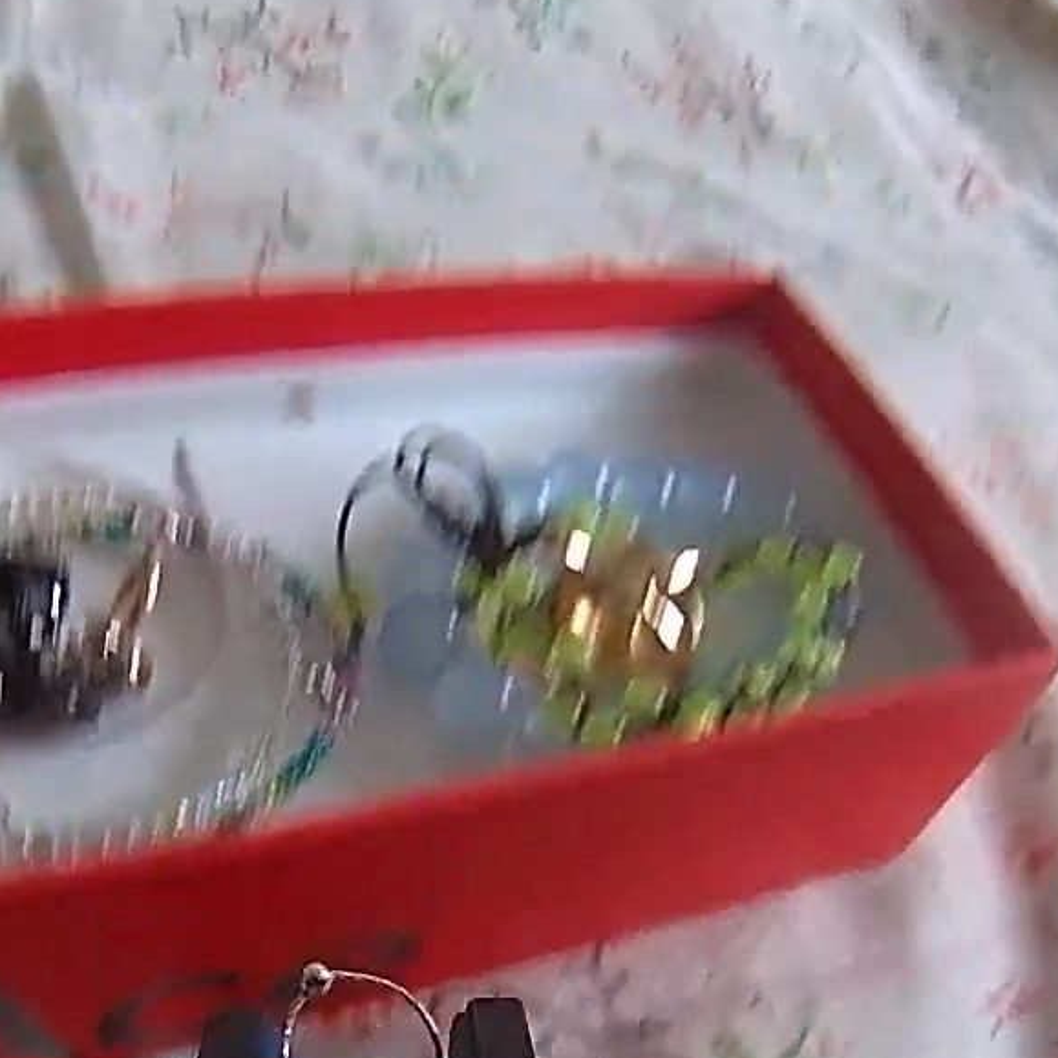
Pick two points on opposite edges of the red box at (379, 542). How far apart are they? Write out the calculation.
Real size ≈ 10.6 cm
Opposite edges: (350, 287), (430, 982)
Size in the image = √((430 − 350)² + (982 − 287)²) = 700 px
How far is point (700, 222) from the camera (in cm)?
37.1
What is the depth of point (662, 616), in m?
0.170
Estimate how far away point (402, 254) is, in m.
0.306
